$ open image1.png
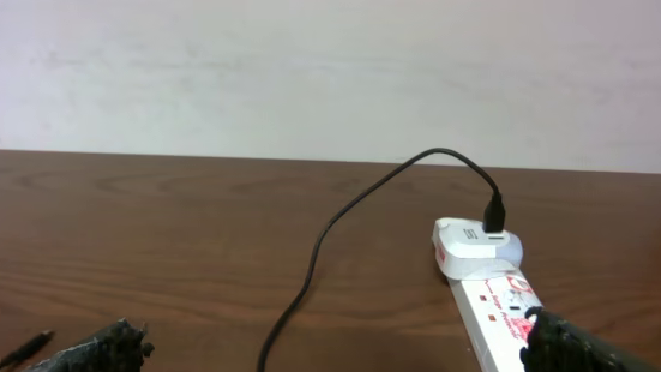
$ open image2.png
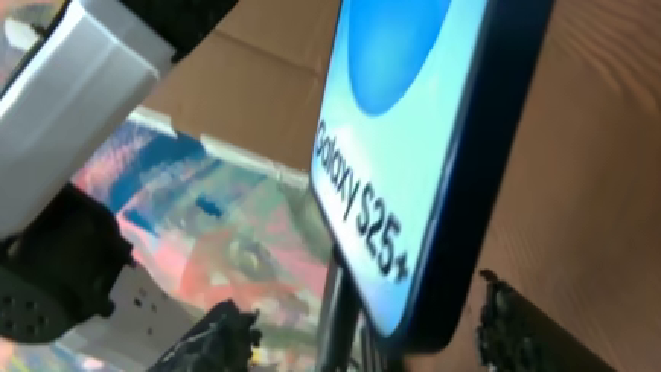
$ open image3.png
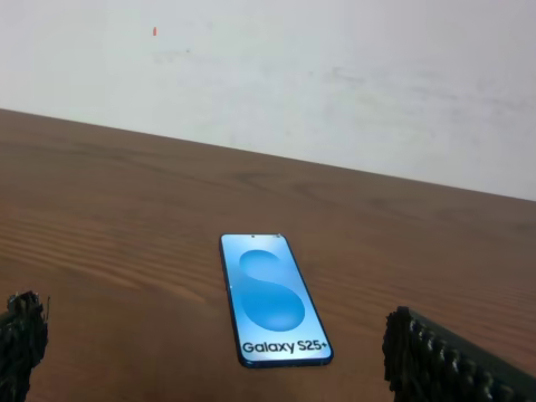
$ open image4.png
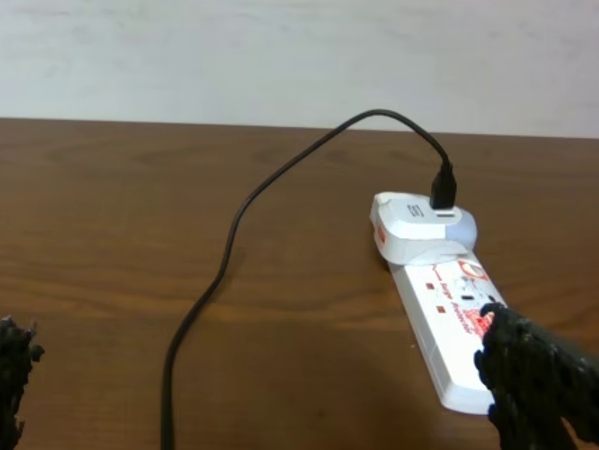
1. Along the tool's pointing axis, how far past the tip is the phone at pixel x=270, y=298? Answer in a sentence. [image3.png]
Measured along the approach axis, the fingertips are short of the phone at pixel x=270, y=298 by 0.181 m.
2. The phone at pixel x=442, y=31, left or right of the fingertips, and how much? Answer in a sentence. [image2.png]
With respect to the gripper tips, the lateral displacement of the phone at pixel x=442, y=31 is 0.014 m right.
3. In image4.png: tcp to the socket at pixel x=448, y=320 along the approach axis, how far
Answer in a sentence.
The forward distance from the fingertips along the tool axis to the socket at pixel x=448, y=320 is 0.159 m.
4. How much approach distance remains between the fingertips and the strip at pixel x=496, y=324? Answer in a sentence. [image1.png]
Ignoring sideways offset, the strip at pixel x=496, y=324 is ahead of the fingertips along the gripper's pointing direction by 0.161 m.
